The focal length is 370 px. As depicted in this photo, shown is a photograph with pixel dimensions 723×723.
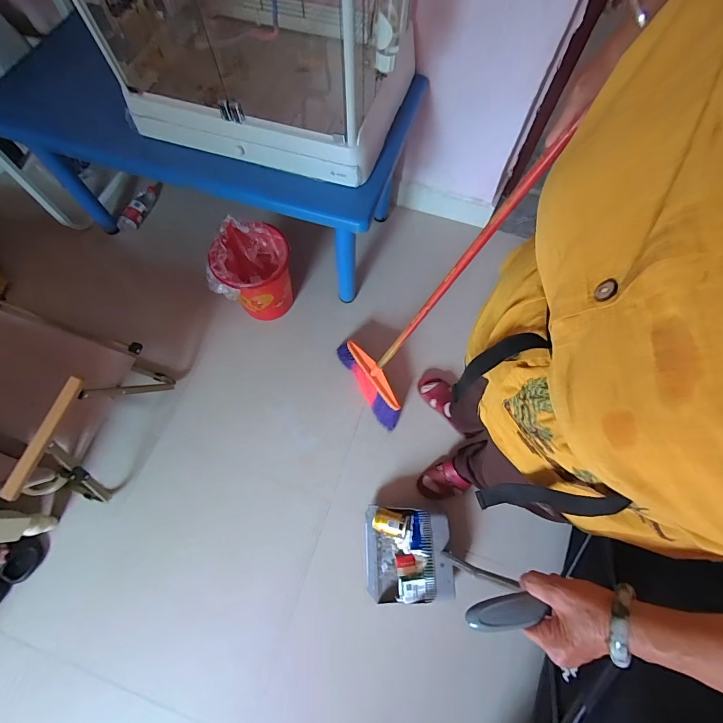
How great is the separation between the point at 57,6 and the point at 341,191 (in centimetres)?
107.2

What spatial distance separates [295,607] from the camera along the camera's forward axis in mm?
1144

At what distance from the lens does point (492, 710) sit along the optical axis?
1049 mm

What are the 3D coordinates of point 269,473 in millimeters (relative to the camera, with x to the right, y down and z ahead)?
(-294, 357, 1184)

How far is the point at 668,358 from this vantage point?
0.190m

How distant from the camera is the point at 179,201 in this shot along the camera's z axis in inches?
59.30

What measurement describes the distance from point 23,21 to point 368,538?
1945 millimetres

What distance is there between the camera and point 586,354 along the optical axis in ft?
0.752

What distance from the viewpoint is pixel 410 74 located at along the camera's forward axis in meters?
1.039

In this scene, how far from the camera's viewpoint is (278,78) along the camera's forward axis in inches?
42.82

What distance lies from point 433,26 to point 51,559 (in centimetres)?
181.5

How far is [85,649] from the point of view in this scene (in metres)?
1.002

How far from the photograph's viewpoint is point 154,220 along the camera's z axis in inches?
58.36

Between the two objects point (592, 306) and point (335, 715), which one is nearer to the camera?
point (592, 306)

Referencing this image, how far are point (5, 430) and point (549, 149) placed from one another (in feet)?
4.293

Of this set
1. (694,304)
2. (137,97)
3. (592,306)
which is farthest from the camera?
(137,97)

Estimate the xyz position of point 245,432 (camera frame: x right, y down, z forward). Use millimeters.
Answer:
(-391, 238, 1246)

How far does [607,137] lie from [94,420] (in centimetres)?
130.3

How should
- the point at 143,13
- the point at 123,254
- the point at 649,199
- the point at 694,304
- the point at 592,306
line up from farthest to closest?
1. the point at 123,254
2. the point at 143,13
3. the point at 592,306
4. the point at 649,199
5. the point at 694,304

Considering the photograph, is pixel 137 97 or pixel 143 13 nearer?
pixel 137 97

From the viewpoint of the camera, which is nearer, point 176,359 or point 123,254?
point 176,359

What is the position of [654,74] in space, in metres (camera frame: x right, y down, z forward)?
(0.164, -0.160, 0.208)

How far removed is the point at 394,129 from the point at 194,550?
4.545 ft
